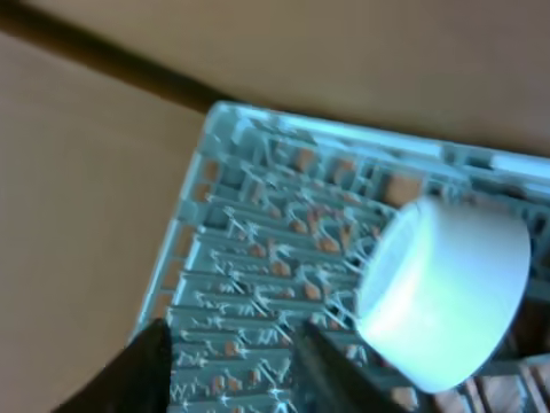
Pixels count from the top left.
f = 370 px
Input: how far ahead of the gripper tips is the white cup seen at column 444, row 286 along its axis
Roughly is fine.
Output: Around 9 centimeters to go.
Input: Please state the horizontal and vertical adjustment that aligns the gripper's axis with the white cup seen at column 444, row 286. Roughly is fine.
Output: Move 12 centimeters to the right and 5 centimeters down.
